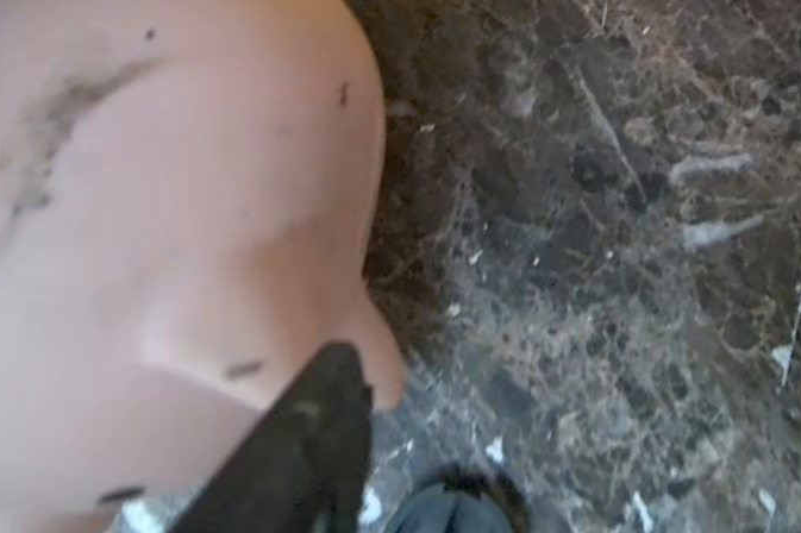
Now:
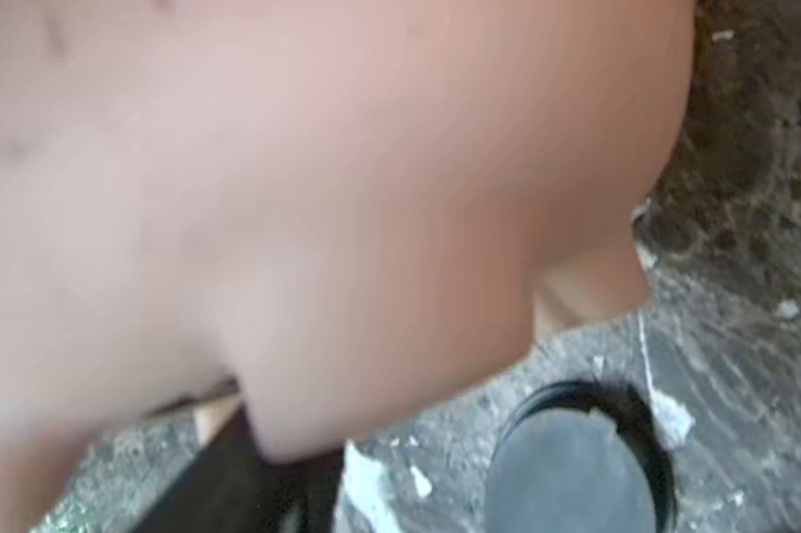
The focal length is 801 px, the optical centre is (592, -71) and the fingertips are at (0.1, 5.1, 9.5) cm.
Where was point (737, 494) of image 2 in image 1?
[409, 442]
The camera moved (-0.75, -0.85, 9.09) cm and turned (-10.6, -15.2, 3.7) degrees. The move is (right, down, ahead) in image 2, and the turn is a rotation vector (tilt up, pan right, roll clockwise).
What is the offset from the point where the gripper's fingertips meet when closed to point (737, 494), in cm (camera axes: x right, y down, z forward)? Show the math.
In image 1: (409, 442)
Lens distortion: small
Corrected for the turn = (409, 442) rotated by (10.6, 15.2, -3.7) degrees = (657, 249)
Parallax in y = 249 - 494 = -245 px
Pixels from centre = 249 - (-71) = 320 px
Depth = (focal length * move down - pixels from centre * move ahead) / parallax = (801 * (-0.85) - 320 * 9.09) / (-245) = (-680.85 - 2908.8) / (-245) = -3589.65 / (-245) = 14.7 cm
Right of the camera ≈ 2.7 cm
Down from the camera ≈ 9.7 cm
Offset = (right, down, depth) - fingertips = (2.7, 9.7, 14.7) - (0.1, 5.1, 9.5) = (2.6, 4.6, 5.2) cm
Is that point where the fingertips would close? no
